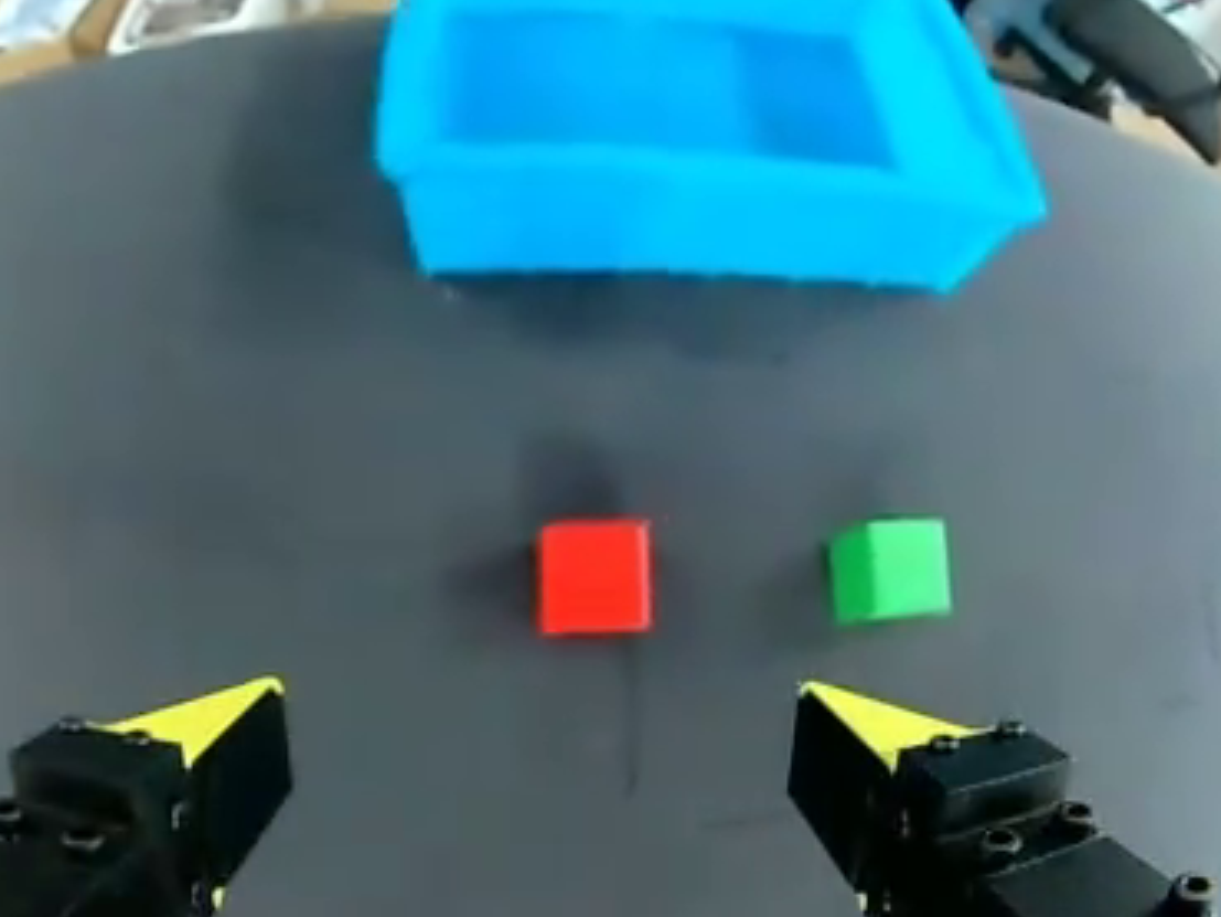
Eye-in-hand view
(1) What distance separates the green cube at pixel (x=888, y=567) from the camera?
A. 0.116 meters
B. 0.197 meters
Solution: B
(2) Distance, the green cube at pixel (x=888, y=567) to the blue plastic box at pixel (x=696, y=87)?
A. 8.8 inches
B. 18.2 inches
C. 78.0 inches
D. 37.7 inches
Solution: A
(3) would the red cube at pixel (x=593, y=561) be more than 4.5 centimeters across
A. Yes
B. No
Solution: B
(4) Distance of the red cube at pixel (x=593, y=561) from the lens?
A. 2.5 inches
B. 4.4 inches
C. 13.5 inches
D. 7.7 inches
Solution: D
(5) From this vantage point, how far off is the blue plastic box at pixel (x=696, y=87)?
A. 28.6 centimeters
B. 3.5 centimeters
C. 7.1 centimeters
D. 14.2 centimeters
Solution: A
